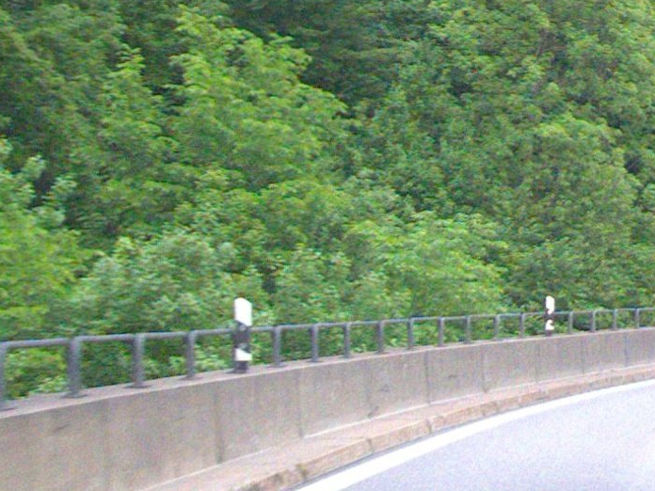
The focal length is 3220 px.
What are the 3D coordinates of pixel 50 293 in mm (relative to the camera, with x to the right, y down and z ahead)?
(-5984, 1046, 70242)

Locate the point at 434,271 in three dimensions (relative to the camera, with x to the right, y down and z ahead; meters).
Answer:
(2.59, 0.63, 78.55)

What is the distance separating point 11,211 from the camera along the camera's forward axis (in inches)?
2947

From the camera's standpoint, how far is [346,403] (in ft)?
108

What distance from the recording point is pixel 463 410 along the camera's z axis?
38544 mm

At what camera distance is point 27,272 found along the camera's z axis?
7030 cm

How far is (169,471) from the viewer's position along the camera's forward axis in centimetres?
2304

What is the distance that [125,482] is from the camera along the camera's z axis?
70.0 ft

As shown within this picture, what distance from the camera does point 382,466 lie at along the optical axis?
29.3m

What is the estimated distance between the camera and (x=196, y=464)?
79.5ft

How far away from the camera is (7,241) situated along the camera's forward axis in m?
70.2
